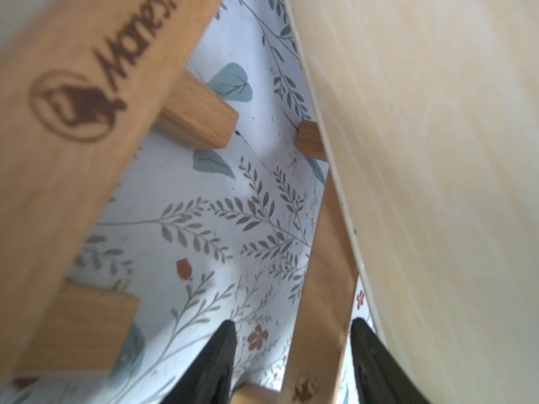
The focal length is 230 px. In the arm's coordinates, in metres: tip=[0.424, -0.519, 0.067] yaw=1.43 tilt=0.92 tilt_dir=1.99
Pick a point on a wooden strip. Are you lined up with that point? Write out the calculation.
Wooden strip: pixel (65, 98)
Going straight down, the gripper lands at: (291, 330)
Gap right in the picture ≈ -0.065 m
Gap up in the picture ≈ 0.074 m
Picture right, in the arm's axes = (cos(yaw), sin(yaw)) = (cos(1.43), sin(1.43)) = (0.140, 0.990)
Picture up, in the arm's axes = (-sin(yaw), cos(yaw)) = (-0.990, 0.140)
Move = gap right · picture right + gap up · picture up = -0.065 · (0.140, 0.990) + 0.074 · (-0.990, 0.140) = (-0.082, -0.054) m
Target = tip + move = (0.424, -0.519) + (-0.082, -0.054) = (0.342, -0.573) m
Length of the move = √((-0.082)² + (-0.054)²) = 0.098 m
Lined up (within 0.02 m)? 0.098 ≥ 0.02, so no
